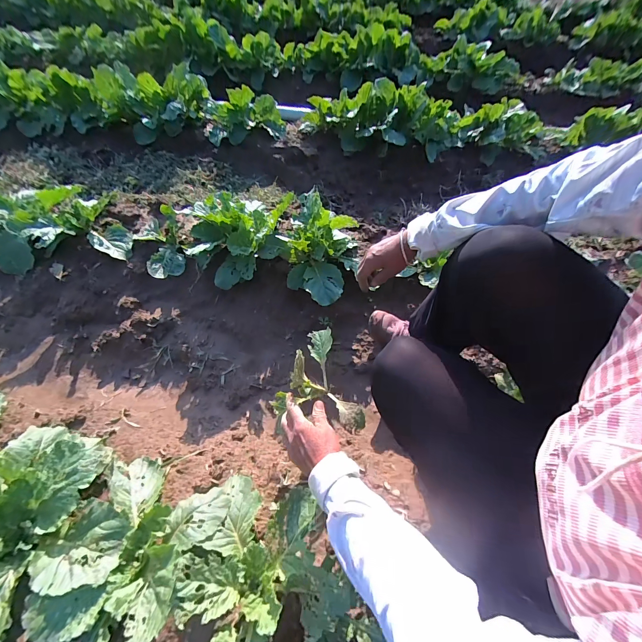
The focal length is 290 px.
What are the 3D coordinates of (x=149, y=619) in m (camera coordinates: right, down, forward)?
(-0.218, 0.379, 0.374)

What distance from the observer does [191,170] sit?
1.116m

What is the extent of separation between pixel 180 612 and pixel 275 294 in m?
0.606

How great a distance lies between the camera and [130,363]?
2.488 ft

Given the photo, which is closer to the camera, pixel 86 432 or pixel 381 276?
pixel 381 276

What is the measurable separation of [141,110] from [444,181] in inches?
47.01

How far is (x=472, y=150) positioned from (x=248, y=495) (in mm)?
1213

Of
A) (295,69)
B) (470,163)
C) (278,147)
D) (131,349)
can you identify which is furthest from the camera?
(295,69)

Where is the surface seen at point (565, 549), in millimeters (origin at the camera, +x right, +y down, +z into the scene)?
(175, 163, 210)

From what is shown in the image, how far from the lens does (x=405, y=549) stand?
1.004 ft

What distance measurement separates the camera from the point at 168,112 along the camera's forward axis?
112.7 cm

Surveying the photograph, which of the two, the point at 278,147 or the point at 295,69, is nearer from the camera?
the point at 278,147

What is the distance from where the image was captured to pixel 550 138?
1015 mm

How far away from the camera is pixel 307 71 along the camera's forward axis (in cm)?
150.4

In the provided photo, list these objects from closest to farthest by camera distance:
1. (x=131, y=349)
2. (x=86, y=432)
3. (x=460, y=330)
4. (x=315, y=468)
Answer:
(x=315, y=468) < (x=460, y=330) < (x=86, y=432) < (x=131, y=349)

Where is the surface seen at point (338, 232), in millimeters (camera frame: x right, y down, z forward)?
(50, -259, 857)

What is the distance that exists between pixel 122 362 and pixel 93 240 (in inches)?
14.29

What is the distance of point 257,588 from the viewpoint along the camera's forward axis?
1.434ft

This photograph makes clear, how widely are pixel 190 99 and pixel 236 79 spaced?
0.650 meters

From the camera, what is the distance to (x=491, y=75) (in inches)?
47.37

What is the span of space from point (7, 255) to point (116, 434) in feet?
2.105

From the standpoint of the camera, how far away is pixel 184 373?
0.761 m

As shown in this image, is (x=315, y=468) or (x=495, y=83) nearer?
(x=315, y=468)
